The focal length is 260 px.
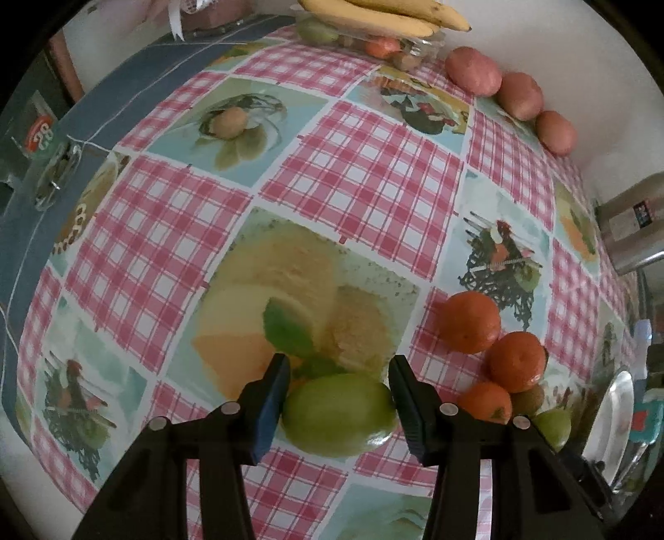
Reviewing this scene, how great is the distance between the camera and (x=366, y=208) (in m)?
0.157

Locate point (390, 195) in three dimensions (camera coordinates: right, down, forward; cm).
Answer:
(3.7, -6.6, 16.2)

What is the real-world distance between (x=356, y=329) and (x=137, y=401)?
14.3 centimetres

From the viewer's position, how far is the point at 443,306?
0.137 metres

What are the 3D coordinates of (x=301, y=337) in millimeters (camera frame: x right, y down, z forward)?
(-19, 24, 135)

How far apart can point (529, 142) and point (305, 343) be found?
370 mm

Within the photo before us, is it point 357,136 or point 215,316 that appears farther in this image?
point 357,136

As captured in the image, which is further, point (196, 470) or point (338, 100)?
point (338, 100)

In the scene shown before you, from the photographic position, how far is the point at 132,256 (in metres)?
0.127

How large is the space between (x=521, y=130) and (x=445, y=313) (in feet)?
1.048

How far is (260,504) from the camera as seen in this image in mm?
107

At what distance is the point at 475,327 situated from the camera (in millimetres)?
119

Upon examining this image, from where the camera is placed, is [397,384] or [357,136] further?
[357,136]

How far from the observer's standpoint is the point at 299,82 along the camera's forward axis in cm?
17.7

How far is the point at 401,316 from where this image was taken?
146 mm

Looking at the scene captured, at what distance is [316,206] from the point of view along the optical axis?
0.499 feet

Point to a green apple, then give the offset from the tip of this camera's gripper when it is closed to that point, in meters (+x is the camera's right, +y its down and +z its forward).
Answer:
(338, 415), offset (0.001, 0.012, -0.041)

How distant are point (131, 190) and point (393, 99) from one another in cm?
24.0
